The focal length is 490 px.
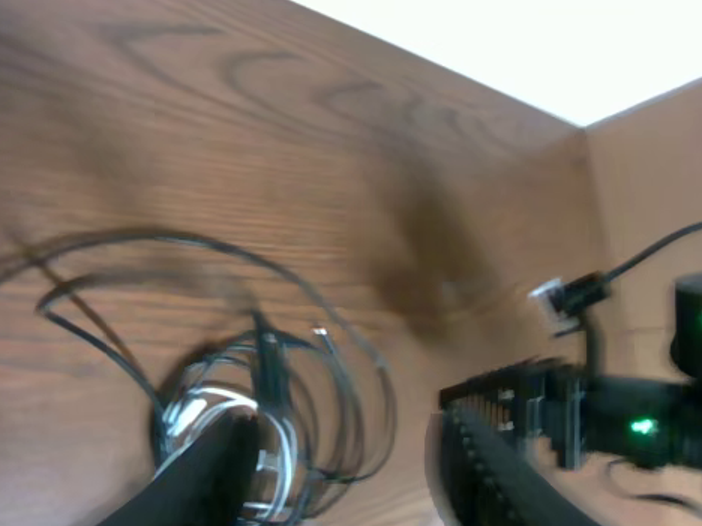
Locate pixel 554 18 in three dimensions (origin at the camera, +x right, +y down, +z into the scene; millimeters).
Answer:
(254, -306, 606)

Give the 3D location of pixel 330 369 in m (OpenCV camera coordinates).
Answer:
(-0.018, 0.096, 0.438)

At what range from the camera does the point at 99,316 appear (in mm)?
321

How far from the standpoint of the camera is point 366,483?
43.9 cm

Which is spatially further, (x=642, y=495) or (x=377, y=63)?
(x=642, y=495)

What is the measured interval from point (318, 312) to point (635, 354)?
747 mm

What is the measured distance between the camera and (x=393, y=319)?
0.51 m

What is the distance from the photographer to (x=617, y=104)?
898mm

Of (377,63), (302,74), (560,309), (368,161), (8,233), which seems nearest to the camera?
(8,233)

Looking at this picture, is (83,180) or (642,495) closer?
(83,180)

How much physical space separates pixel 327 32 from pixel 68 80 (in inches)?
11.27

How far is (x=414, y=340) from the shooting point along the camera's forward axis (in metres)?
0.52

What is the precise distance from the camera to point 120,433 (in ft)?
1.03

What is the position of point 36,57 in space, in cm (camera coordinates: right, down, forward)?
(-21.3, -13.9, 32.7)

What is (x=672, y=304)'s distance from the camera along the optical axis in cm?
30.1

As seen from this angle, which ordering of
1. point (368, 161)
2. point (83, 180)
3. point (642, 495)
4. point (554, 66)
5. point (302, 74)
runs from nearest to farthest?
point (83, 180) → point (302, 74) → point (368, 161) → point (554, 66) → point (642, 495)

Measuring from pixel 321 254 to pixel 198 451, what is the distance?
389 millimetres

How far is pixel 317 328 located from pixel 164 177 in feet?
0.59

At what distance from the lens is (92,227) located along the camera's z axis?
32.8 cm

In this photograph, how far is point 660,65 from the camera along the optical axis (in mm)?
770

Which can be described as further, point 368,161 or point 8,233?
point 368,161

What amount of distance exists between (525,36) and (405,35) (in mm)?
170

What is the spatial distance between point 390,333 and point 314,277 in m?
0.11
